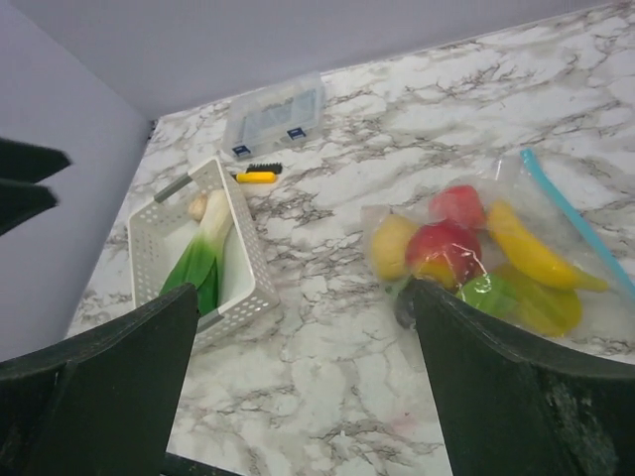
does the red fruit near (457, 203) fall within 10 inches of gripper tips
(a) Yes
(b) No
(b) No

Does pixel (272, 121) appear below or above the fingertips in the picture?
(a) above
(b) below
(a) above

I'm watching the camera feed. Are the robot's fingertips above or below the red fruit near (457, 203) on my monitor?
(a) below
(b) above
(a) below

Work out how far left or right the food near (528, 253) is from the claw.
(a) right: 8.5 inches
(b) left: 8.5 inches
(a) right: 8.5 inches

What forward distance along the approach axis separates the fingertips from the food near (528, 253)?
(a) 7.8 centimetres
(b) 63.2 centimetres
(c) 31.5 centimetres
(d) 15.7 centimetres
(d) 15.7 centimetres

